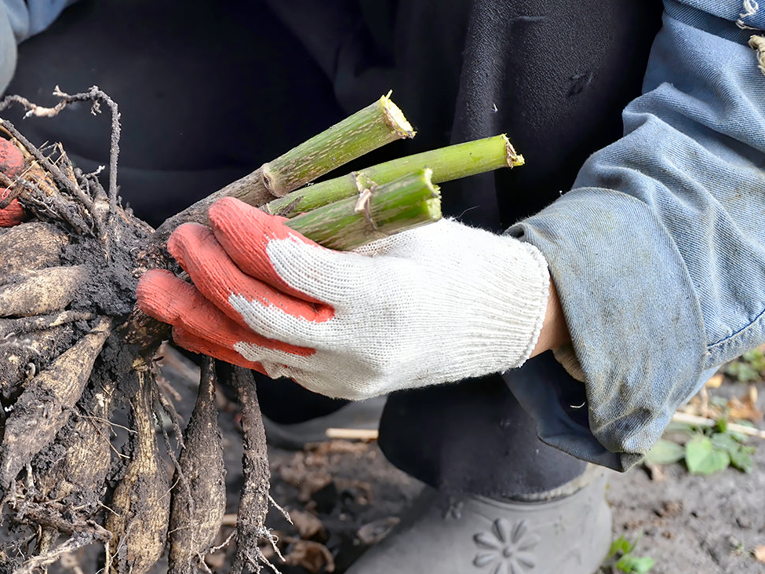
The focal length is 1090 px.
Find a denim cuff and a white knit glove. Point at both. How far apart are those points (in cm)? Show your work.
Denim cuff: pixel (623, 312), depth ≈ 44.6 cm
White knit glove: pixel (350, 301), depth ≈ 42.1 cm
Difference across the image ≈ 11.4 cm
Depth difference = 44.6 − 42.1 = 2.5 cm
Straight-line distance = √(difference across the image² + depth difference²) = √(11.4² + 2.5²) = 11.7 cm
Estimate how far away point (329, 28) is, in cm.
62.7
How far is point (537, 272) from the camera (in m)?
0.443
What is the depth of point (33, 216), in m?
0.523
